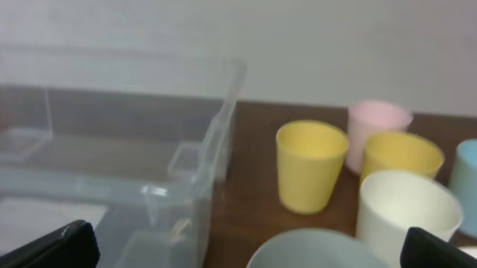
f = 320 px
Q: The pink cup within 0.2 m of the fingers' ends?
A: Nope.
